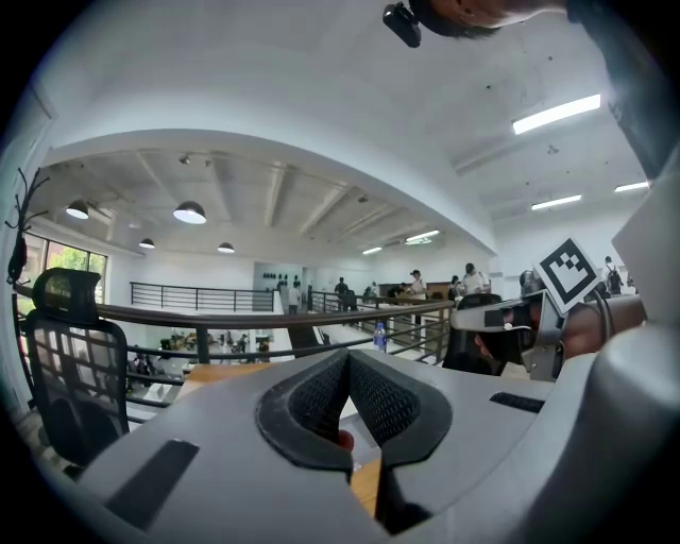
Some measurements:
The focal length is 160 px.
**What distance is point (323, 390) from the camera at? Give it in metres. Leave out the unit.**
0.08

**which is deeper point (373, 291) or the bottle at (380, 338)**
point (373, 291)

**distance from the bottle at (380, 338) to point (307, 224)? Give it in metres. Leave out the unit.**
5.36

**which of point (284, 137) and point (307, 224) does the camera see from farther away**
point (307, 224)

